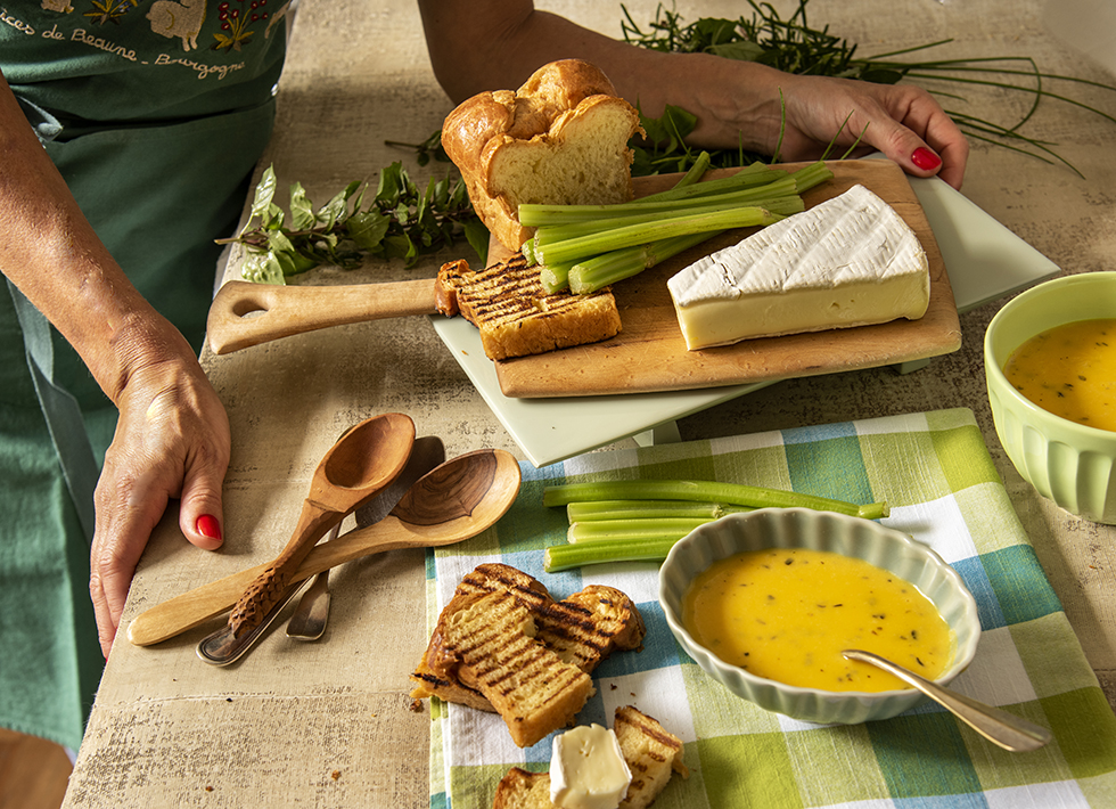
straight-line distance the wooden spoon at (404, 528) to the green herb bunch at (355, 226): 10.8 in
the brie cheese wedge at (806, 276) real width: 2.6 in
distance between the fluted ceramic bowl at (837, 542) and the white ceramic dish at (636, 415): 5.8 in
nearer of the fluted ceramic bowl at (837, 542) and the brie cheese wedge at (806, 276): the fluted ceramic bowl
the green herb bunch at (355, 226)/the wooden spoon at (404, 528) farther from lens: the green herb bunch
